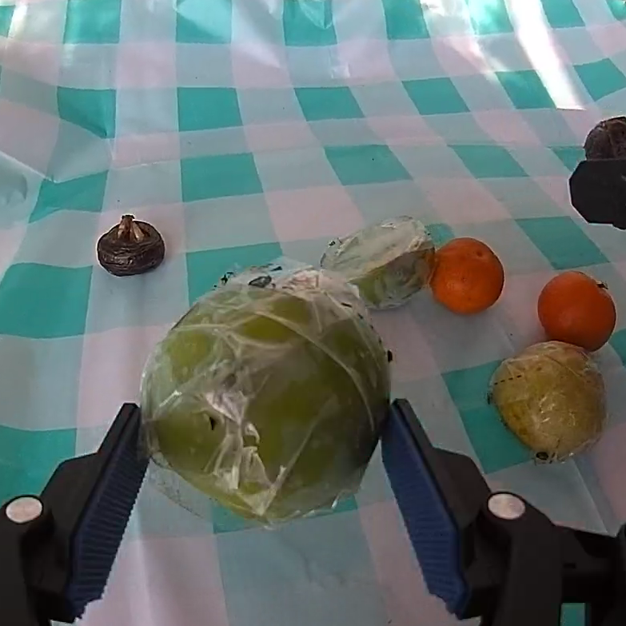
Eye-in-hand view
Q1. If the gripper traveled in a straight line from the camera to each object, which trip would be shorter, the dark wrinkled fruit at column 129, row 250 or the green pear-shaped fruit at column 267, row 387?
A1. the green pear-shaped fruit

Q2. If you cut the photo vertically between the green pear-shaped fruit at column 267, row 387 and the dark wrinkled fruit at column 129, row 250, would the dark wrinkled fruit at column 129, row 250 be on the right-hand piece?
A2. no

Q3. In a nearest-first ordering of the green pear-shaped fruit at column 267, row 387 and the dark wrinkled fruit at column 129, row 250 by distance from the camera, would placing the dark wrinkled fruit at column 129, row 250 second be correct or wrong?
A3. correct

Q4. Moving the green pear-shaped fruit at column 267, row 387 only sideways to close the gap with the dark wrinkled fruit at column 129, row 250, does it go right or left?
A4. left

